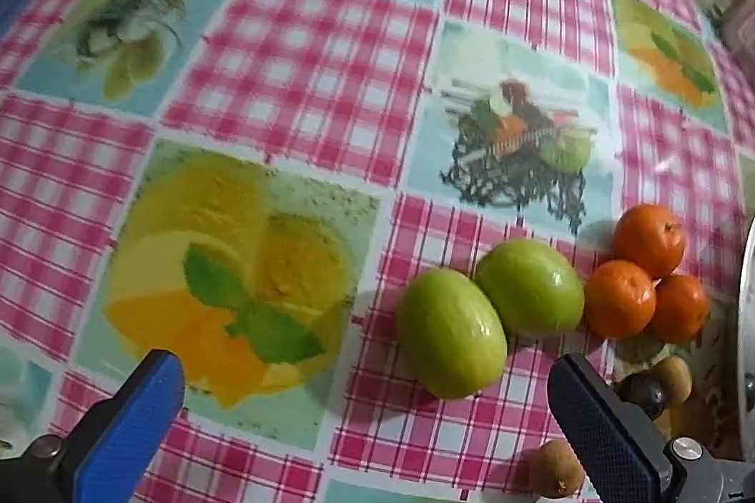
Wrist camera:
If you index the photo as a matrix with rows counted from the top, does the green fruit located at (447, 329) sit in an earlier row than the small brown fruit located at (555, 467)? Answer: yes
Reading the image from its top edge downward, does the small brown fruit located at (555, 467) come before the green fruit located at (447, 329)? Answer: no
